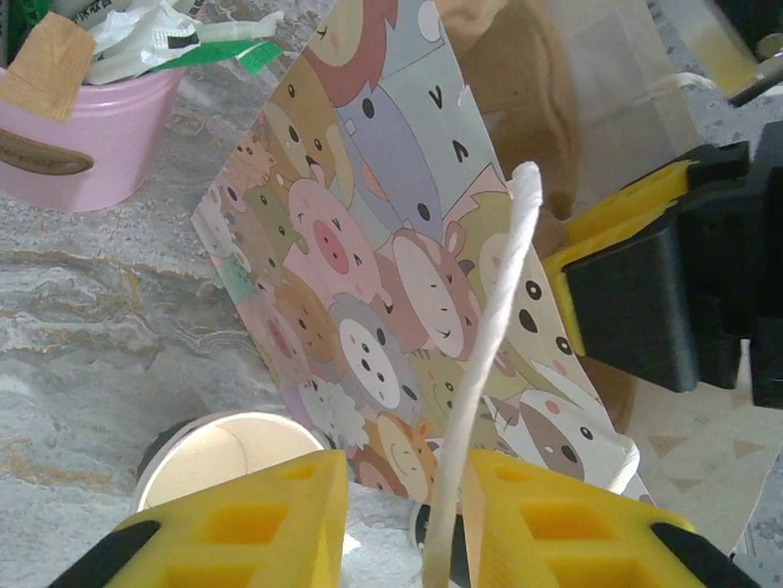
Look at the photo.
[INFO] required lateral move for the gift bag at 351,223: Left
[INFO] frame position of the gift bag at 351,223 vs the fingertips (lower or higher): Higher
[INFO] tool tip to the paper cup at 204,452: 0.248 meters
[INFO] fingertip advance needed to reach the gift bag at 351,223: 0.111 meters
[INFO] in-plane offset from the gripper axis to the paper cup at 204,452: Left 0.124 meters; down 0.146 meters
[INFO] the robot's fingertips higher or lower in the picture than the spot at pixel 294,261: Lower
